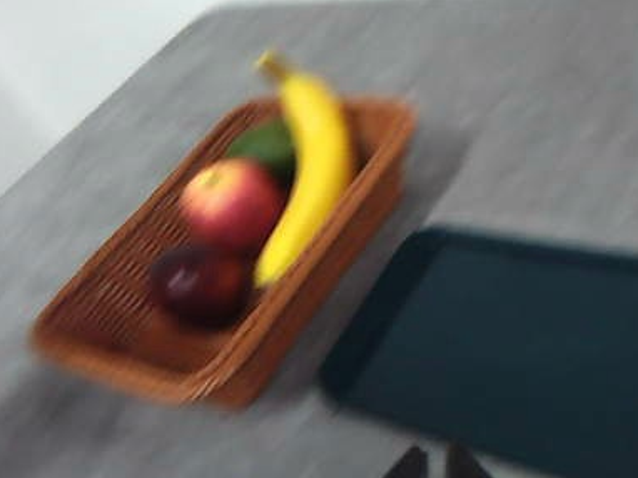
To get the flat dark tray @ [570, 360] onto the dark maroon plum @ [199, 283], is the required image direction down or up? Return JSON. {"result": "up"}
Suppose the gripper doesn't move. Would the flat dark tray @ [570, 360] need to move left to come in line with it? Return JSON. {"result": true}
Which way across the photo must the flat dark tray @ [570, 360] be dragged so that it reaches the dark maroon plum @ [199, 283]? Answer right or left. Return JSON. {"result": "left"}
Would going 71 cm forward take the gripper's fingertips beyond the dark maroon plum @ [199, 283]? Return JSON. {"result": true}
